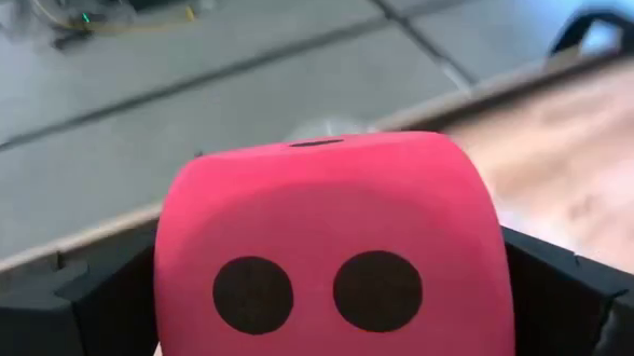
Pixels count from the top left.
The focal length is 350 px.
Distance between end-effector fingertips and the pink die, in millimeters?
roughly 40 mm

